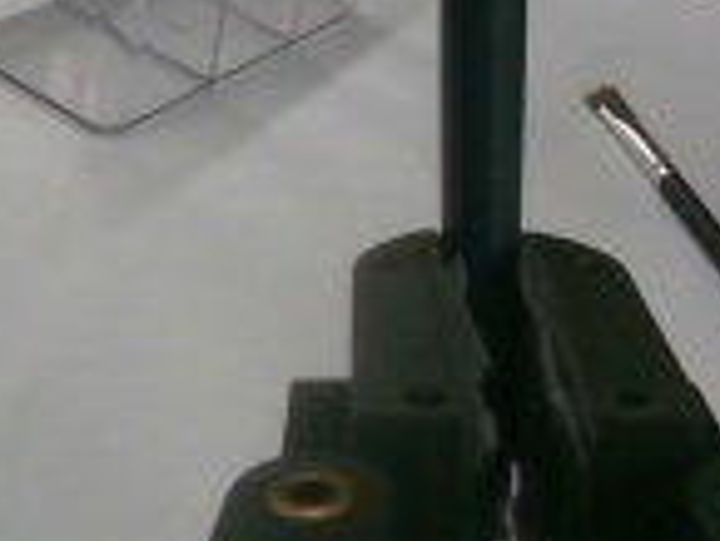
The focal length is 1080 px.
Q: what is distance of the spot at pixel (x=414, y=22) to the camera
Round it. Tell me briefly.
A: Depth: 37 cm.
Q: How far from the spot at pixel (x=320, y=52) is the spot at pixel (x=697, y=37)? Round it. Tell me briefly.
A: 17 cm
Q: Quick check: how far is the spot at pixel (x=27, y=275) from the spot at pixel (x=414, y=22)? Round it. Answer in a sentence.
A: It's about 19 cm.
Q: what's the real distance the spot at pixel (x=225, y=389) to the spot at pixel (x=151, y=300)
Round it. Tell me briefly.
A: Somewhere around 3 cm.
Q: The spot at pixel (x=697, y=37) farther than the spot at pixel (x=27, y=275) by? Round it. Tell me briefly.
A: Just about 19 cm.
Q: Is the spot at pixel (x=320, y=52) more in the foreground than the spot at pixel (x=225, y=389)?
A: no
Q: The spot at pixel (x=151, y=300) closer than 10 cm to the lens?
A: no
